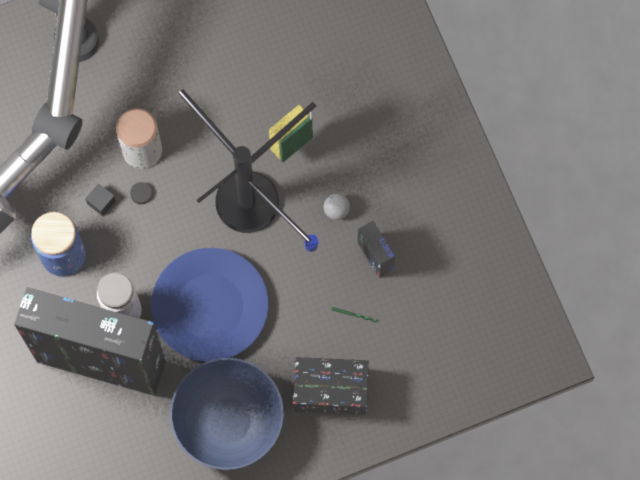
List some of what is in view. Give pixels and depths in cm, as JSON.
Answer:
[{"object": "jar", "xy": [118, 295], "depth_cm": 328.3}]

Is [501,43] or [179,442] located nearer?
[179,442]

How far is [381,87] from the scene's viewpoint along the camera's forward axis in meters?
3.53

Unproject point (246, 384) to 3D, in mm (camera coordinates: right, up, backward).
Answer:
(-118, -232, -3372)

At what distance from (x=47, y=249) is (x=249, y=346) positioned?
14.39 inches

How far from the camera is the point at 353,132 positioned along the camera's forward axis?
3.51 metres

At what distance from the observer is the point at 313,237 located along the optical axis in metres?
3.32

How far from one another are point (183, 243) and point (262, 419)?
323 mm

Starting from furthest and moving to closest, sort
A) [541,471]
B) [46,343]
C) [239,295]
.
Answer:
[541,471], [239,295], [46,343]

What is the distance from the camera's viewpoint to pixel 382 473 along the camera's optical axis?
412.0 cm

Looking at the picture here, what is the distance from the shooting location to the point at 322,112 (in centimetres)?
351.5

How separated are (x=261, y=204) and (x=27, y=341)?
0.47 metres

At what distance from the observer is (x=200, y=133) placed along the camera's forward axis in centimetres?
350.5

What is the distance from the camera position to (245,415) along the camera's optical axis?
337.2cm

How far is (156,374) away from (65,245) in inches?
9.82

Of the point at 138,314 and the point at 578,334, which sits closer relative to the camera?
the point at 138,314

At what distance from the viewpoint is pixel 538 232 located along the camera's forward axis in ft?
13.95

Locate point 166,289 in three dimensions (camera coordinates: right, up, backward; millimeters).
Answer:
(-249, -80, -3419)
